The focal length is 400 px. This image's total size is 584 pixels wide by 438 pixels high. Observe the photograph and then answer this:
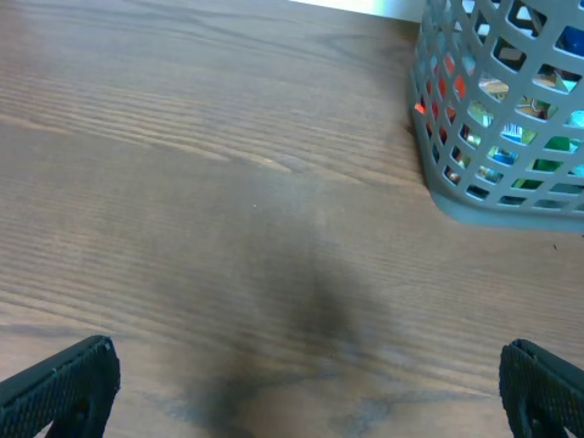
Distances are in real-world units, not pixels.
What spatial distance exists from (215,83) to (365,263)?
0.276 meters

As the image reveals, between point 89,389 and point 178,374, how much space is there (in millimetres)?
197

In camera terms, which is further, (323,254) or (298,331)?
(323,254)

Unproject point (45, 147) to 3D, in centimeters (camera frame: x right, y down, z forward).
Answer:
(-23.2, -6.7, 38.0)

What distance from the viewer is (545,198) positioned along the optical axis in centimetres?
33.0

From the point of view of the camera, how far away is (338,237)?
13.51 inches

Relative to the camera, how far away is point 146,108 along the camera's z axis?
423mm

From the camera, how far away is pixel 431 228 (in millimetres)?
357

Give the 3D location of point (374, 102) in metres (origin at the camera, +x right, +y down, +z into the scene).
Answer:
(0.097, -0.137, 0.461)

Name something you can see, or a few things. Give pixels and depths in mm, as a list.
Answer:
- container (524,195): 328 mm

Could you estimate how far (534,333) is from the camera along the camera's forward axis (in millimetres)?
302

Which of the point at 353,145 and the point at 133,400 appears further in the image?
the point at 353,145

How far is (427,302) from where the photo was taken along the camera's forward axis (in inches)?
12.30

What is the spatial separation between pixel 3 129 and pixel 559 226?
0.542 metres

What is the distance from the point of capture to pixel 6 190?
1.140ft

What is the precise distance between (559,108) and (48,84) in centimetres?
48.4

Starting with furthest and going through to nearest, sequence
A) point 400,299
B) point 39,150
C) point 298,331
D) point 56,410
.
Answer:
1. point 39,150
2. point 400,299
3. point 298,331
4. point 56,410

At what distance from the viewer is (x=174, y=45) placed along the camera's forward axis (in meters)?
0.497
